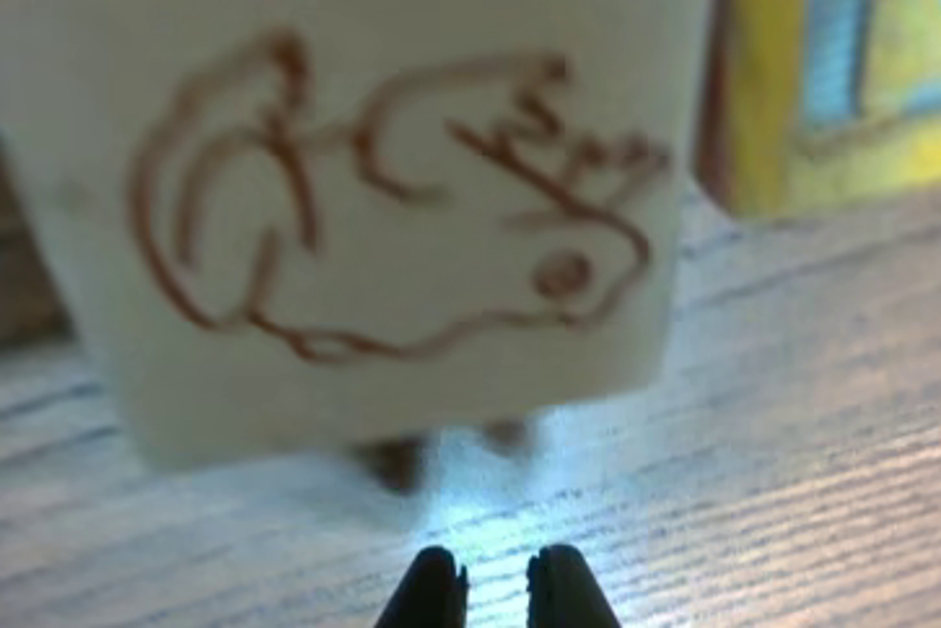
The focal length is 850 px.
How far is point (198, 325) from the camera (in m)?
0.043
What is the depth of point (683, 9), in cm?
3.7
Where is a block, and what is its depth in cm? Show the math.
Pixel: (335, 40)
Opposite edges: (3, 145), (688, 145)
Apparent size = 688 - 3 = 685 px
Real size ≈ 3.1 cm
Depth = focal length * real size / apparent size = 850 * 3.1 / 685 = 3.8 cm
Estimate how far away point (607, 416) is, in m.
0.096
